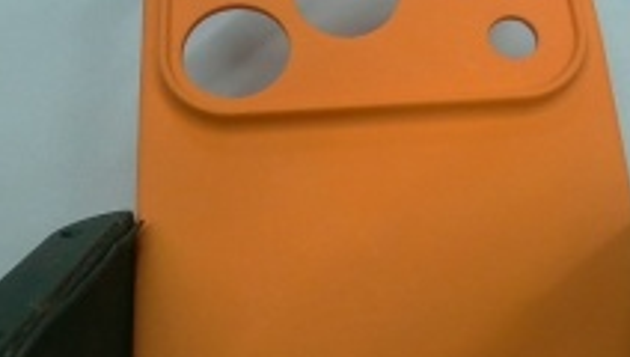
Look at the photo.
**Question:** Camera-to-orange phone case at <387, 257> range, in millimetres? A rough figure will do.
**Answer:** Approximately 84 mm.

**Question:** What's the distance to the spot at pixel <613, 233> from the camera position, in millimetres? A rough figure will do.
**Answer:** Approximately 85 mm.

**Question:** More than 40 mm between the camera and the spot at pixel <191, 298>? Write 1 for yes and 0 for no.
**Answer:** 1

